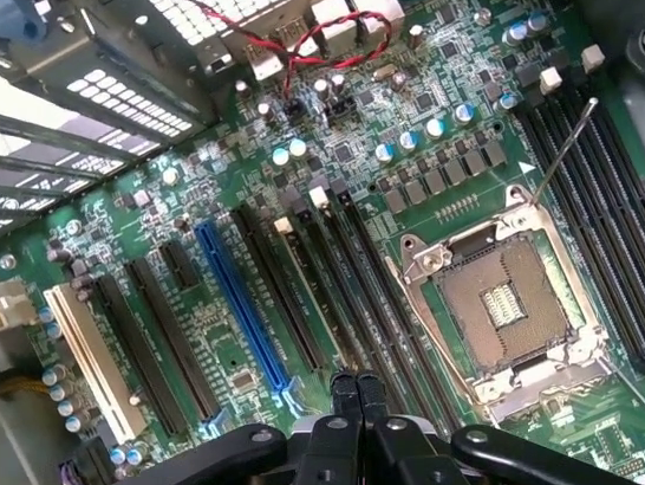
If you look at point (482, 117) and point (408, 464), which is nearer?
point (408, 464)

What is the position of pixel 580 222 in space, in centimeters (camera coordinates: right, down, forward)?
(12.3, -0.9, 22.0)

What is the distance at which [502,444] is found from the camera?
0.100 meters

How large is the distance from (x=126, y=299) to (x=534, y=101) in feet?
0.719

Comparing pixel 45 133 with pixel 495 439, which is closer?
pixel 495 439

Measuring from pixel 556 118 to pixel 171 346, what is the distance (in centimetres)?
21.7

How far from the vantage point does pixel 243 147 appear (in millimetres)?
235

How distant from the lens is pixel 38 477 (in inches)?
8.69

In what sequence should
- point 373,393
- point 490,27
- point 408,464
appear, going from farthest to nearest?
1. point 490,27
2. point 373,393
3. point 408,464

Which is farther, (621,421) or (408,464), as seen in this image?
(621,421)

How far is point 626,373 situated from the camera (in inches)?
8.83

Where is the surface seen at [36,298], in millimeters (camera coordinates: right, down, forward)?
(-153, 30, 244)

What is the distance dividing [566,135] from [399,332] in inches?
4.82

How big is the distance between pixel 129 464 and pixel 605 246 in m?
0.263

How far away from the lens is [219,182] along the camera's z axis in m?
0.236

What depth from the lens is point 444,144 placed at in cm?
22.7

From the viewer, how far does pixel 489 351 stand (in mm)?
227

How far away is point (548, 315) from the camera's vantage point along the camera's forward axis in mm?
226

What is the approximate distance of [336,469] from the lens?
0.087 m

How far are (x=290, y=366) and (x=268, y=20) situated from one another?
0.534ft

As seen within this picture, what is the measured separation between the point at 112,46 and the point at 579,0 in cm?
20.6

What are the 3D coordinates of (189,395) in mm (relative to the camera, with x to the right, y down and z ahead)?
(-68, 79, 236)

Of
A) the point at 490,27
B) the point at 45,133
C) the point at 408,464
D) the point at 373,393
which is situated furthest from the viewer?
the point at 490,27
